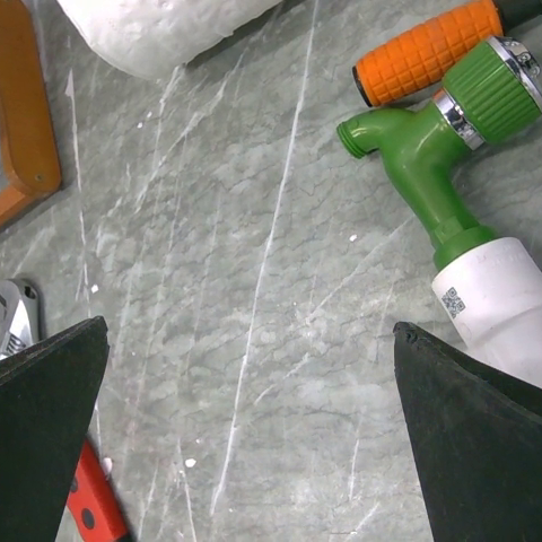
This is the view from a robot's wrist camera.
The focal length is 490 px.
With 20 centimeters more along my pointing direction, would I still be short of the plain white paper towel roll?
Answer:
No.
distance camera the green tap
Roughly is fine.
Answer:
19 centimeters.
What lateral offset do the fingertips have to make up to be aligned with the green tap? Roughly is fine.
Answer:
9 centimeters right.
To grab the plain white paper towel roll, do I steer left or right?
Answer:
Left.
